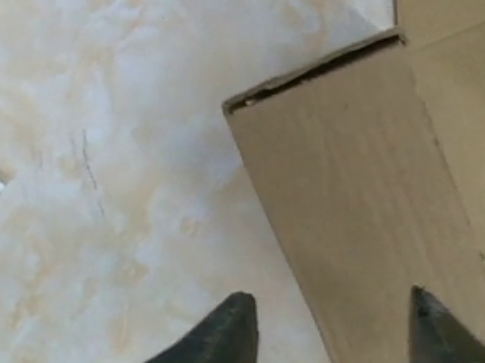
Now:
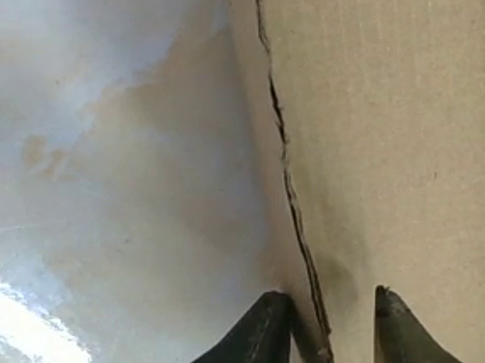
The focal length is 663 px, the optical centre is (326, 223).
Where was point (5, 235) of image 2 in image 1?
[177, 271]
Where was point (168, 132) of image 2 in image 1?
[249, 201]
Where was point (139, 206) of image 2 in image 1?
[242, 244]
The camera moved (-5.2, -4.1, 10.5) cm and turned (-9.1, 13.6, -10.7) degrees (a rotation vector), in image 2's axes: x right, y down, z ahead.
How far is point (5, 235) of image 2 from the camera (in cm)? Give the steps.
In image 1: (177, 271)
Lens distortion: small
With the camera's turn undone = (177, 271) rotated by (9.1, -13.6, 10.7) degrees = (1, 118)
Parallax in y = 118 − 235 = -117 px
Pixels from centre = 118 − 223 = -105 px
Depth = (focal length × move down − pixels from centre × move ahead) / parallax = (663 × (-4.1) − (-105) × 10.5) / (-117) = (-2718.3 − (-1102.5)) / (-117) = -1615.8 / (-117) = 13.8 cm
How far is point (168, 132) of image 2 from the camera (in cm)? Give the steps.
In image 1: (249, 201)
Lens distortion: small
With the camera's turn undone = (249, 201) rotated by (9.1, -13.6, 10.7) degrees = (95, 59)
Parallax in x = 95 − 168 = -73 px
Pixels from centre = 95 − 326 = -231 px
Depth = (focal length × move right − pixels from centre × move ahead) / parallax = (663 × (-5.2) − (-231) × 10.5) / (-73) = (-3447.6 − (-2425.5)) / (-73) = -1022.1 / (-73) = 14.0 cm
